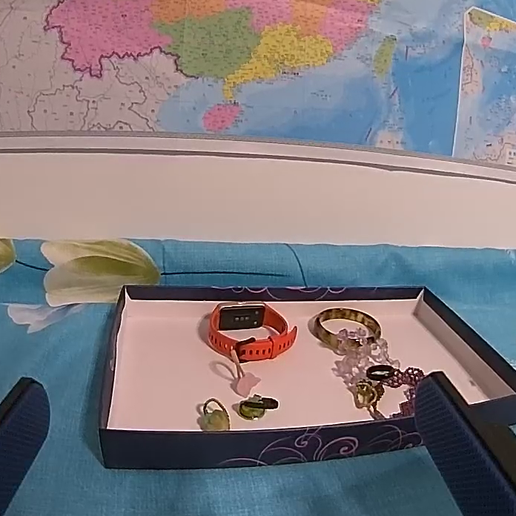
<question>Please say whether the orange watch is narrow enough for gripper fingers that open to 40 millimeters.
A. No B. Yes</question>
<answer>A</answer>
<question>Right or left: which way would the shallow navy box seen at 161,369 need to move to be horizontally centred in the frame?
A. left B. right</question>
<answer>B</answer>
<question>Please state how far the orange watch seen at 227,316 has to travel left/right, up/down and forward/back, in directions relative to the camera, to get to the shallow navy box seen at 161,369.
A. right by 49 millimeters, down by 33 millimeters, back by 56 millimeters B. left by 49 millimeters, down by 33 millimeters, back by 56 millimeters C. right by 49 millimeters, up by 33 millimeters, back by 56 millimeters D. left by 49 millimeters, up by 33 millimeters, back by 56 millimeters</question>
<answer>B</answer>
